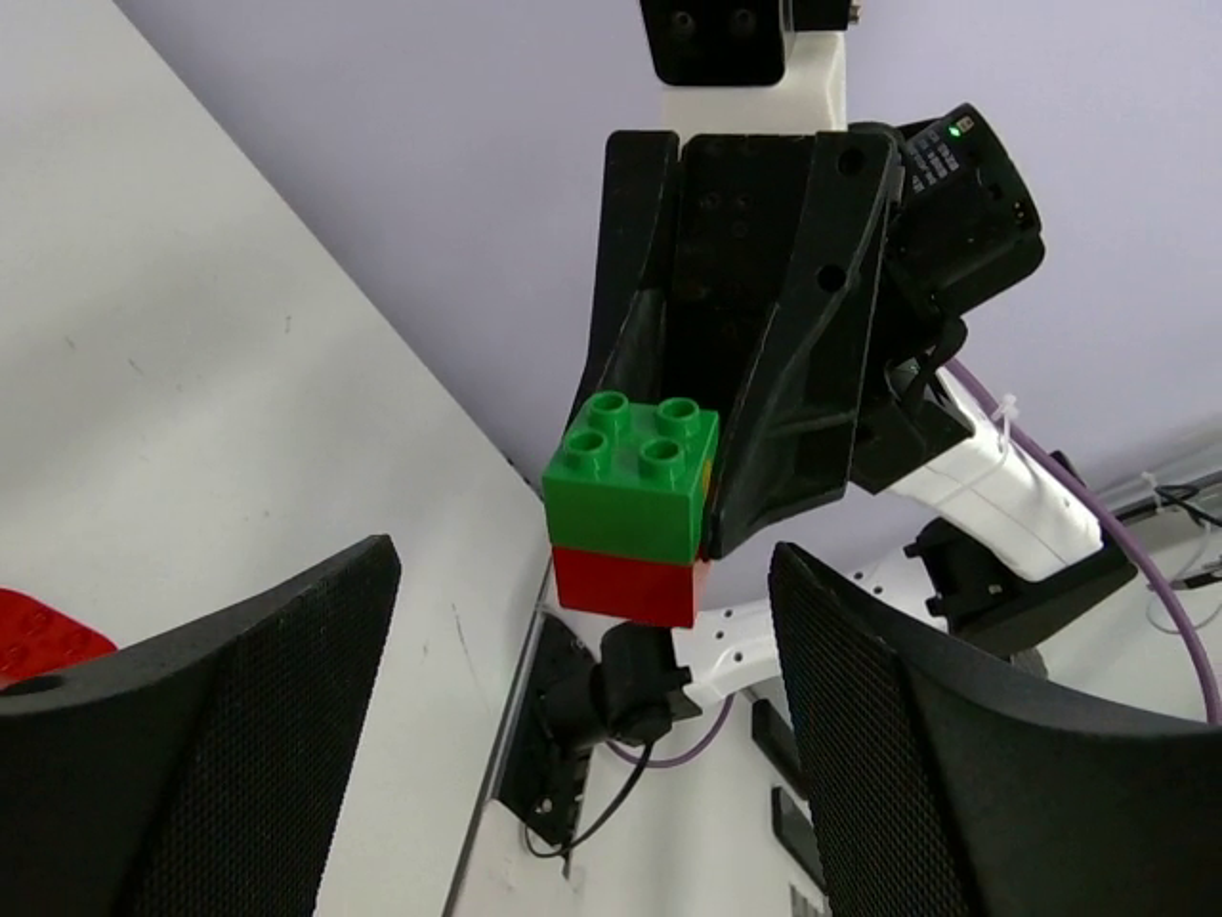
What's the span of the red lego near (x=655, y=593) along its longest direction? 32mm
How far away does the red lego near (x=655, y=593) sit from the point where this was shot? 163mm
